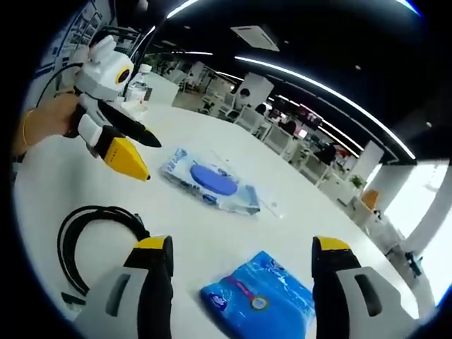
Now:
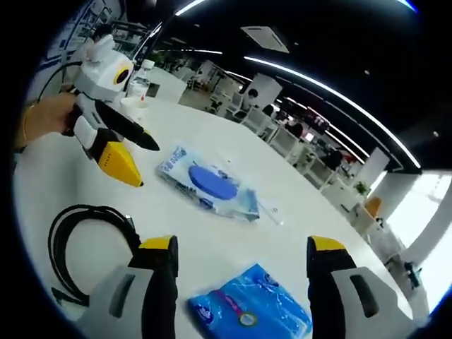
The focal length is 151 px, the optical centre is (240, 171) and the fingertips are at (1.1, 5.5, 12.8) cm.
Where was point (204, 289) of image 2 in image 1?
[216, 277]
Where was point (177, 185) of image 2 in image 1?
[181, 183]
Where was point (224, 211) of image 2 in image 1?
[227, 206]
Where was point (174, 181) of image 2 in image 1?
[177, 180]
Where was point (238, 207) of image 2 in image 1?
[240, 202]
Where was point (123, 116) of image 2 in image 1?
[126, 115]
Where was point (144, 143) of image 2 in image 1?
[146, 141]
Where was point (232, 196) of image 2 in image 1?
[232, 192]
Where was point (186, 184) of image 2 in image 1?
[189, 182]
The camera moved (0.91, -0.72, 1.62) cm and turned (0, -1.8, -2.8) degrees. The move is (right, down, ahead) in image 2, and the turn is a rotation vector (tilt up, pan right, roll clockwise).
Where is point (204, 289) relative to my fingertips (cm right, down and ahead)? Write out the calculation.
Match in image 1: (216, 277)
Lens distortion: too large to triangulate
Estimated depth ~ 13.8 cm
Right of the camera ~ -4.4 cm
Down from the camera ~ 14.5 cm
Offset = (right, down, depth) - fingertips = (-4.4, 14.5, 13.8) - (1.1, 5.5, 12.8) = (-5.5, 9.0, 1.0) cm
Between the fingers? no
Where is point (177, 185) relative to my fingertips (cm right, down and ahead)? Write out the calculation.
Match in image 1: (181, 183)
Lens distortion: small
Without the rotation = (181, 183) rotated by (0, 1.8, 2.8) degrees = (186, 180)
Shift in x = 186 - 177 = 9 px, too small to triangulate
Estimated depth ~ 25.5 cm
Right of the camera ~ -11.3 cm
Down from the camera ~ 2.4 cm
Offset = (right, down, depth) - fingertips = (-11.3, 2.4, 25.5) - (1.1, 5.5, 12.8) = (-12.4, -3.1, 12.7) cm
Between the fingers? no
